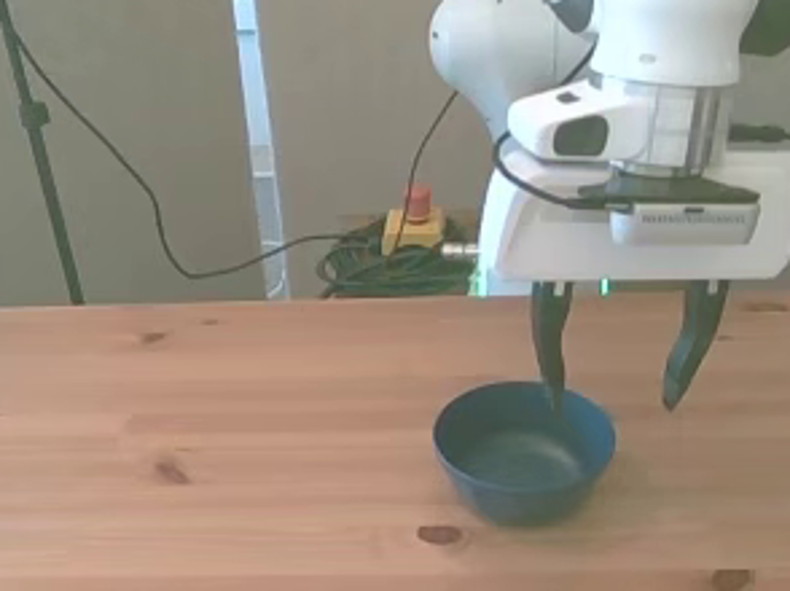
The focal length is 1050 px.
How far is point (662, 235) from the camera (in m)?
0.642
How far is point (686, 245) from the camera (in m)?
0.647
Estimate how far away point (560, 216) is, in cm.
62.8
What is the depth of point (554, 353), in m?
0.673
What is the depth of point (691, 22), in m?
0.564
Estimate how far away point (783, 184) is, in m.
0.640
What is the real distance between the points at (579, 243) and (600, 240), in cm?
1.3
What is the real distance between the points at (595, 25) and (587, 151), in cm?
8.5
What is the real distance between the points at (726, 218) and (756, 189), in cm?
2.4
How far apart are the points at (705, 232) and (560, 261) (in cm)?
9.2
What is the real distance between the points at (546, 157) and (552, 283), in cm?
8.8
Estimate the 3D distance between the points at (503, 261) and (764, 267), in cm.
17.0
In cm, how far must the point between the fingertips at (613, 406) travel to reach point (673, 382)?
4.2
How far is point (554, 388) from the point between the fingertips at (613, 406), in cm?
5.3
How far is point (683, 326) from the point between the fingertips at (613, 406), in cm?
7.1
